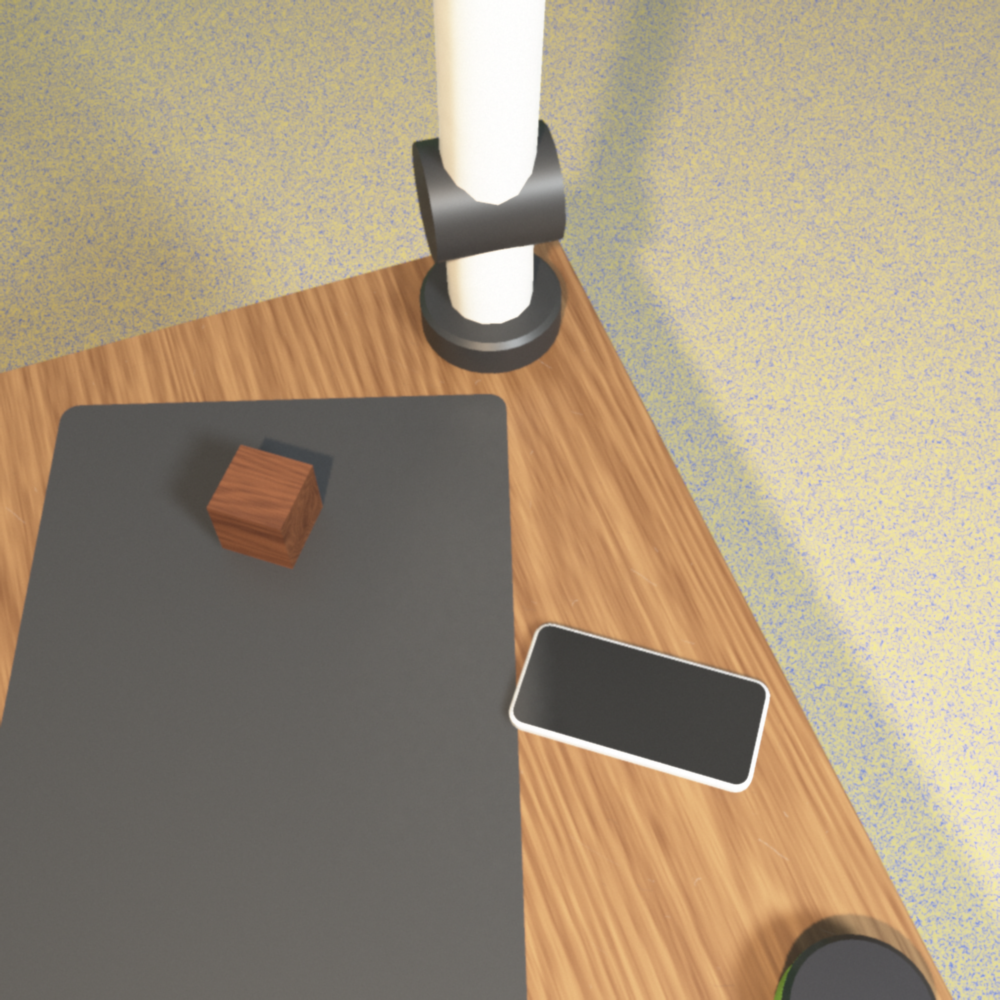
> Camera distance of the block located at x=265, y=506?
82.6 cm
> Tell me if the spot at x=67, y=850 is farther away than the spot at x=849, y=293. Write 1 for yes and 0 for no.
0
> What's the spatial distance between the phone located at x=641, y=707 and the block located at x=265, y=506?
27.4 cm
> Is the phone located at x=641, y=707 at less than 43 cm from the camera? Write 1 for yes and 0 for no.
0
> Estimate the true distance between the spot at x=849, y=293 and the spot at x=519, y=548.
136.1 cm
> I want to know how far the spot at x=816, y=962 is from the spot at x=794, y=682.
103.3 cm
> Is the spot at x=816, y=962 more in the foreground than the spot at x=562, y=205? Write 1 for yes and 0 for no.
1
